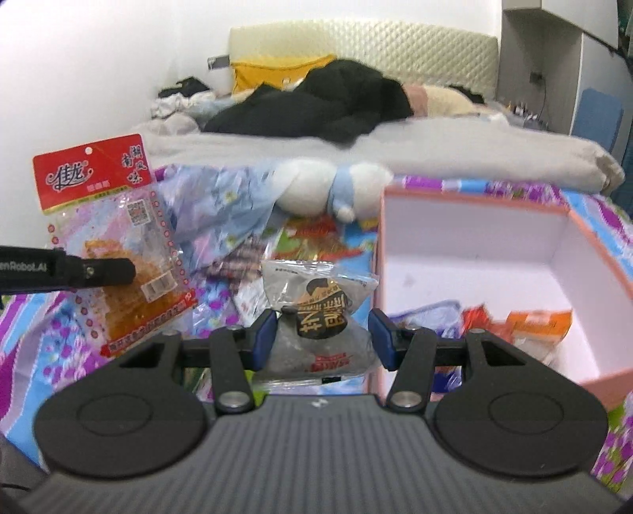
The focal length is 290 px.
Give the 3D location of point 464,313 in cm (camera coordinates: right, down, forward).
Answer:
(18.3, 8.8, 33.8)

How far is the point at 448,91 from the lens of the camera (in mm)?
1056

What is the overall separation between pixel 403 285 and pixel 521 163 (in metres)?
0.527

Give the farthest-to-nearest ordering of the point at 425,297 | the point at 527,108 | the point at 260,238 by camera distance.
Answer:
1. the point at 527,108
2. the point at 260,238
3. the point at 425,297

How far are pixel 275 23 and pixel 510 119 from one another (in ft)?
4.909

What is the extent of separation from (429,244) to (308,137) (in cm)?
48.8

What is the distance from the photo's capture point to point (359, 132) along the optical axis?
0.787 m

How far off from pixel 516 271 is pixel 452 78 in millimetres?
1687

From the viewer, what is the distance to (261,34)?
1517mm

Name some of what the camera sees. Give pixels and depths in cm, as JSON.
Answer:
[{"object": "open pink box", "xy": [467, 253], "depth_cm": 43.9}, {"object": "grey snack bag", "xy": [317, 316], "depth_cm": 12.8}]

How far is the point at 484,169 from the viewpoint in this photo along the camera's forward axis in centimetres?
60.1

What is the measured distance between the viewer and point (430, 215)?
41.4 centimetres

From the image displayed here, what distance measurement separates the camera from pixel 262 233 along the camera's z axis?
0.509 metres

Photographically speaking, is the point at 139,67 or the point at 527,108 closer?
the point at 139,67

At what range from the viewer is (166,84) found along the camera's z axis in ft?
5.375

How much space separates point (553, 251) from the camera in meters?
0.397

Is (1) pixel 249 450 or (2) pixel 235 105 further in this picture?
(2) pixel 235 105

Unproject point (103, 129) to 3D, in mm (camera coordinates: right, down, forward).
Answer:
(-1139, -601, 1142)
